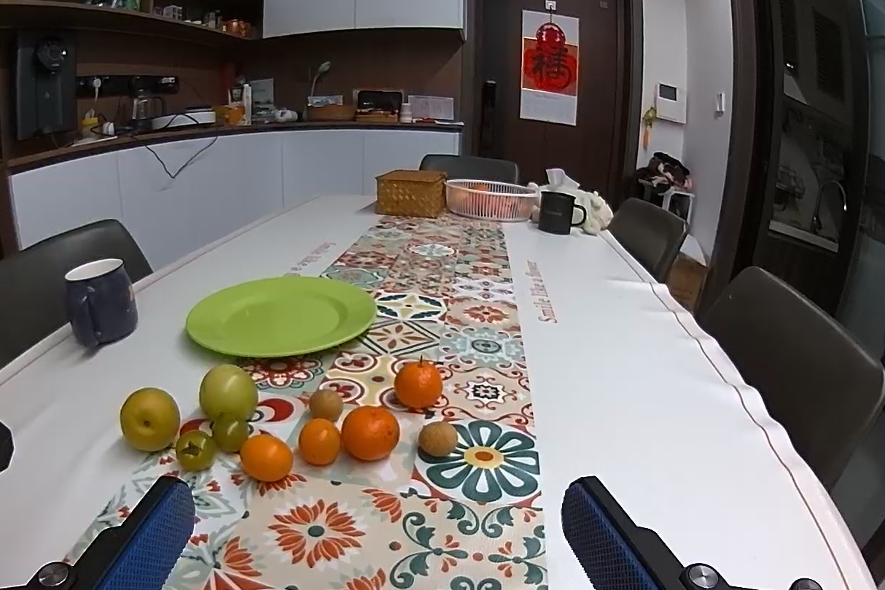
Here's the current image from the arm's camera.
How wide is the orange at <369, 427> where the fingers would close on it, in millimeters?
Approx. 40 millimeters.
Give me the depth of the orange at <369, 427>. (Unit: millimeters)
Approx. 303 millimeters.
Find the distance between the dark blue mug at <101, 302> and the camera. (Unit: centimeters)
Approx. 44.3 centimeters.
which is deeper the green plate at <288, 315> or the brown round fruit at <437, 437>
The green plate.
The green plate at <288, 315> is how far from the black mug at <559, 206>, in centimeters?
Approx. 76.0 centimeters.
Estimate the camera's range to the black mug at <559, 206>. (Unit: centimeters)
Approx. 97.5 centimeters.
